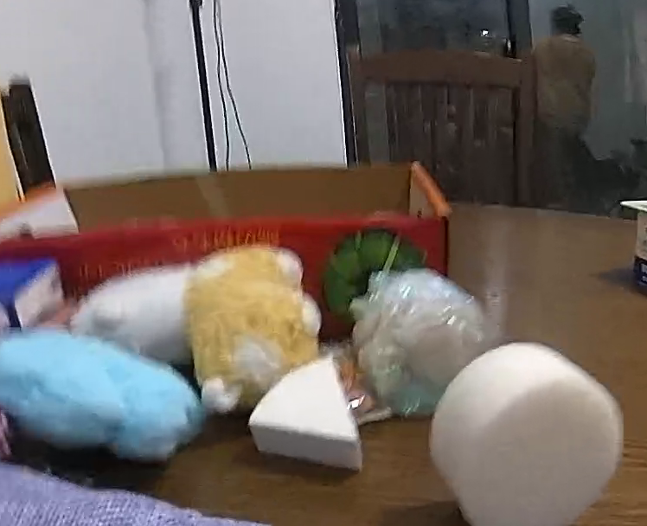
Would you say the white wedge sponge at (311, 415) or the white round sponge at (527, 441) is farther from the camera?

The white wedge sponge.

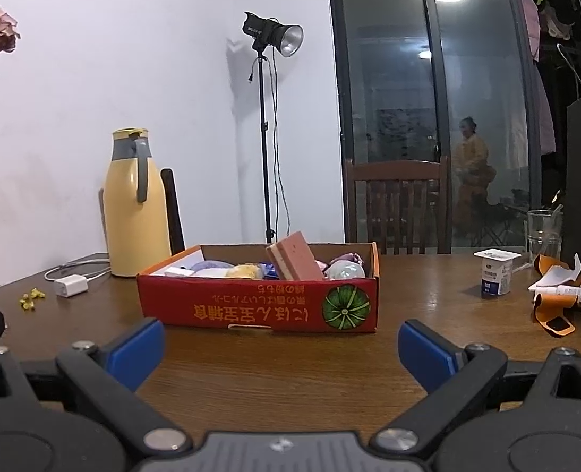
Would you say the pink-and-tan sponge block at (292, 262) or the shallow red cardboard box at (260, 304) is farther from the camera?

The pink-and-tan sponge block.

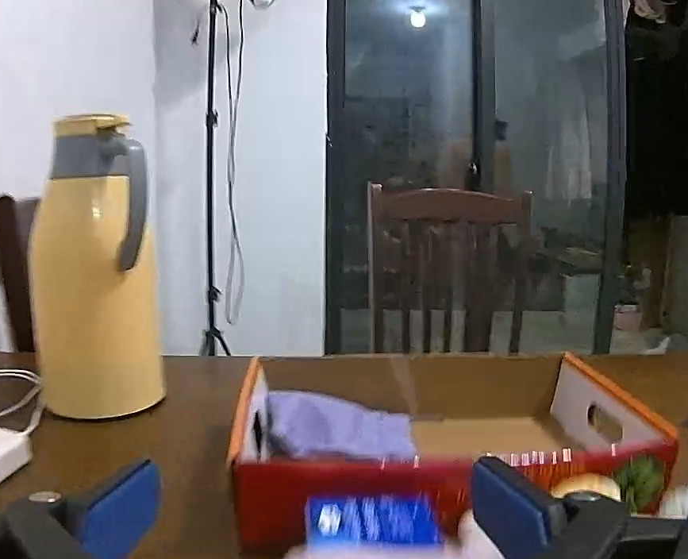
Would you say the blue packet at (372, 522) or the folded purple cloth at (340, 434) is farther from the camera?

The folded purple cloth.

